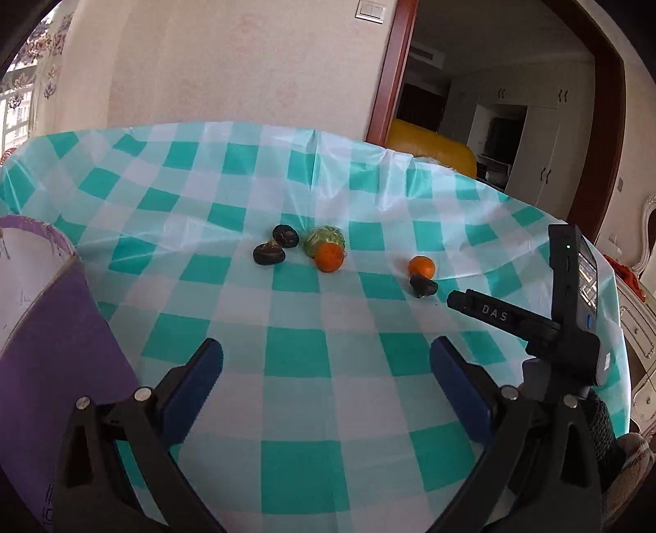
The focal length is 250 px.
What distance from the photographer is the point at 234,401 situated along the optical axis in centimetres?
16.6

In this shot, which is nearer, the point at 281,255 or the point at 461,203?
the point at 281,255

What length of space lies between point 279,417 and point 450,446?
14.5 centimetres

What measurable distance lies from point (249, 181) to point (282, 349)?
0.964ft

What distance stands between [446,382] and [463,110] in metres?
3.89

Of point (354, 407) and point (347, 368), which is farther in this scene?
point (347, 368)

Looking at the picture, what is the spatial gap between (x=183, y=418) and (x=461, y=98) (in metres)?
4.11

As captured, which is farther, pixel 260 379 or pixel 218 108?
pixel 218 108

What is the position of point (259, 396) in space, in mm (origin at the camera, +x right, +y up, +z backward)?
(-53, -99, -176)

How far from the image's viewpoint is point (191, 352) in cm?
19.2

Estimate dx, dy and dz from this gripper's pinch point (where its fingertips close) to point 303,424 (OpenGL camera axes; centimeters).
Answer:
(-1.7, -8.1, -3.2)

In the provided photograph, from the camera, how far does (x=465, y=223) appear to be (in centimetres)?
43.4

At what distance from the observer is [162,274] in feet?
0.87

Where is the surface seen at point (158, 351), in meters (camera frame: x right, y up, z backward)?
(-0.151, -0.073, -0.181)

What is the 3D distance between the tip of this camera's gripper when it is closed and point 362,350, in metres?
0.12

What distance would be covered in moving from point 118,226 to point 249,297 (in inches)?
8.29

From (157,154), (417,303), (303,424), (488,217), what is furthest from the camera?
(488,217)

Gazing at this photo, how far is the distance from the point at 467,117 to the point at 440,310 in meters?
3.52

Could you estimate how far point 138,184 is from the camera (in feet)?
1.00

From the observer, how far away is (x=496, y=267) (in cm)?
37.0

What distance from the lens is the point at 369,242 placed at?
0.41 meters

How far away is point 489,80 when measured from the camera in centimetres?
198.7

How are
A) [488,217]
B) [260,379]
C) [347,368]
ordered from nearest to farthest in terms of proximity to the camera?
[260,379] < [347,368] < [488,217]

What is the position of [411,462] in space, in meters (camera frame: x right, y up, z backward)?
(0.064, -0.146, -0.143)

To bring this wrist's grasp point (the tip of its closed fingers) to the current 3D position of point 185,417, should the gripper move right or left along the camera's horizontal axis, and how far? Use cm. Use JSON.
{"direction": "left", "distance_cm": 4.9}

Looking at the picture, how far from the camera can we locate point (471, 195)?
0.45 m

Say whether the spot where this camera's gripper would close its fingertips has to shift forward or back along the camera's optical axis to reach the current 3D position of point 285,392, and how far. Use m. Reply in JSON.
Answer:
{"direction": "forward", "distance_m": 0.053}
